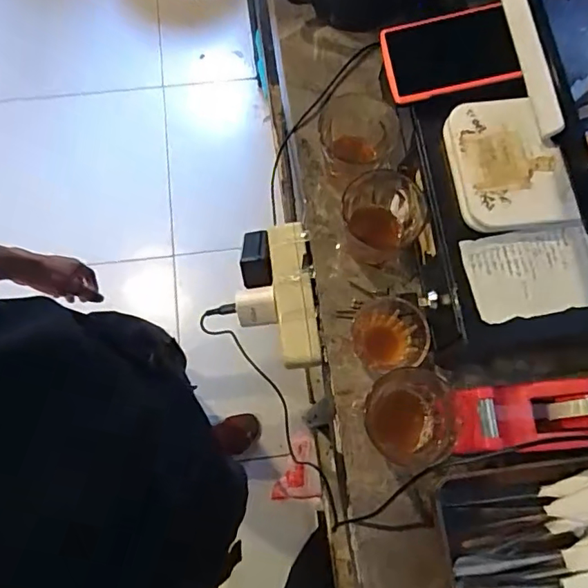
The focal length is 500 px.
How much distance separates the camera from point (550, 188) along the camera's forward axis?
1.413 ft

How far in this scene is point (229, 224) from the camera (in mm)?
1668

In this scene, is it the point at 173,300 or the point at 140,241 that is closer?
the point at 173,300

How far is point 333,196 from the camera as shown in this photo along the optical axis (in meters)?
0.540

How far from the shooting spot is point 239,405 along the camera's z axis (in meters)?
1.329

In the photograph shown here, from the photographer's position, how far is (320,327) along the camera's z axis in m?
0.514

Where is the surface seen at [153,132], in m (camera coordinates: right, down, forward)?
(-0.453, -0.519, 1.611)

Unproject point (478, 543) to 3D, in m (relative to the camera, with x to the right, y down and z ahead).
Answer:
(0.163, 0.220, 0.444)

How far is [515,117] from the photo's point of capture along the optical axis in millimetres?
434

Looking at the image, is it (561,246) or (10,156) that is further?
(10,156)

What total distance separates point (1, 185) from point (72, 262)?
1162 mm

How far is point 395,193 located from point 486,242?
0.379 feet

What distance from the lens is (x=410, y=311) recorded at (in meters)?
0.457

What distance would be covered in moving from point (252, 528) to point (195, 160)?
1116 millimetres

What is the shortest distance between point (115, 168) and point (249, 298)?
129.2 cm

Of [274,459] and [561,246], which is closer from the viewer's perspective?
[561,246]

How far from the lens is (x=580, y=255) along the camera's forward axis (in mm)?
433

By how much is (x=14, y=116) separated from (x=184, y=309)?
0.824 meters

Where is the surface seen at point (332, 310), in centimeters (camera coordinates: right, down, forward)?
(3.9, 1.7, 51.4)

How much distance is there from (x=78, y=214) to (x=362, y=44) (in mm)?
1323

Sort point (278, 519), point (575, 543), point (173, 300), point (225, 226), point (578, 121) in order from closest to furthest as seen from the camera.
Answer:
point (578, 121), point (575, 543), point (278, 519), point (173, 300), point (225, 226)

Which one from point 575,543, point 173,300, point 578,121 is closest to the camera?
point 578,121

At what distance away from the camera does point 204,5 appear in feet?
5.311
